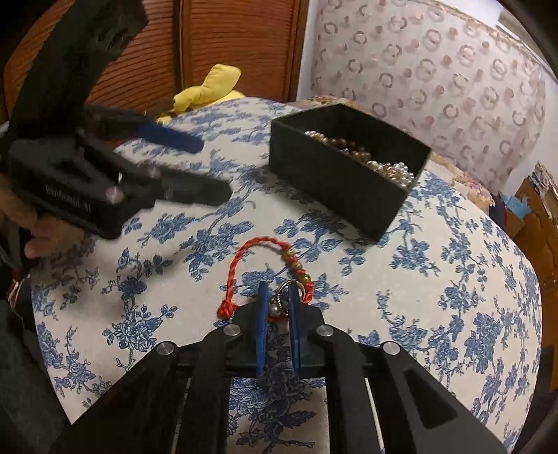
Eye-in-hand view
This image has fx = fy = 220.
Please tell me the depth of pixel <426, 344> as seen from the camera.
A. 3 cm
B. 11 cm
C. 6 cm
B
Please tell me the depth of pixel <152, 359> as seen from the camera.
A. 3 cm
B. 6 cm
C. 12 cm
B
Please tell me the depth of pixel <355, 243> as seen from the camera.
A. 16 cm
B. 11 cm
A
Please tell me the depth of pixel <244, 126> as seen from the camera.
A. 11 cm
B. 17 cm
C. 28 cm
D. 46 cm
C
